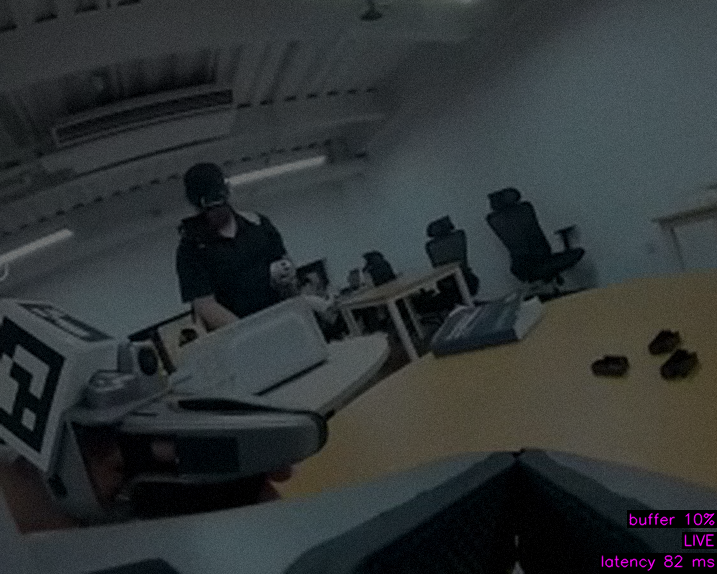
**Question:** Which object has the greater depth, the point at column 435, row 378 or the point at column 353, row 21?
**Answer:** point at column 353, row 21

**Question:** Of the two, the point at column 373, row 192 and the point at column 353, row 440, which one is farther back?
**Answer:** point at column 373, row 192

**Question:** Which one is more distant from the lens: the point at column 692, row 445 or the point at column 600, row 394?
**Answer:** point at column 600, row 394

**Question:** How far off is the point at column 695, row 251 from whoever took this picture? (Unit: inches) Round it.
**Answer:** 78

